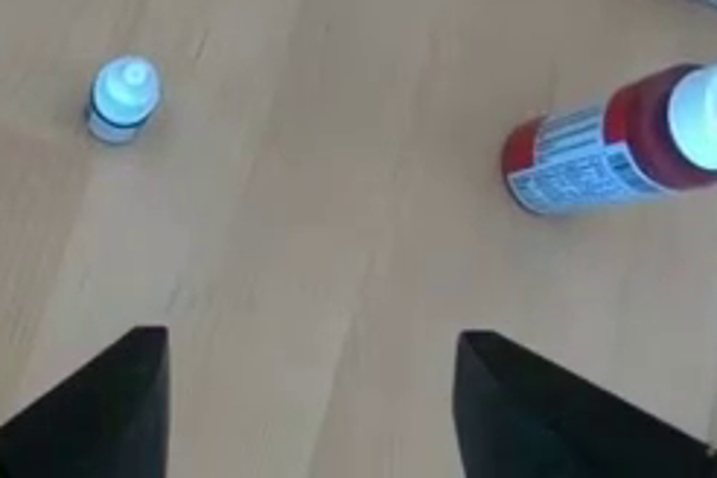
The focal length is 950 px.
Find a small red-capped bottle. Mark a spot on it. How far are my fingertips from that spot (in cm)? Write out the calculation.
Where the fingertips would meet: pixel (327, 372), depth ≈ 10.9 cm
Small red-capped bottle: pixel (695, 123), depth ≈ 24.4 cm
Ahead = object depth - fingertip depth = 24.4 - 10.9 = 13.5 cm
Right of the fingertips ≈ 10.8 cm
Down from the fingertips ≈ -4.1 cm
Straight-line distance = √(ahead² + right² + down²) = √(13.5² + 10.8² + (-4.1)²) = 17.8 cm
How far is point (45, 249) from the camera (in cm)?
28.7
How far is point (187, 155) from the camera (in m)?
0.301
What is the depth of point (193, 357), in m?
0.294
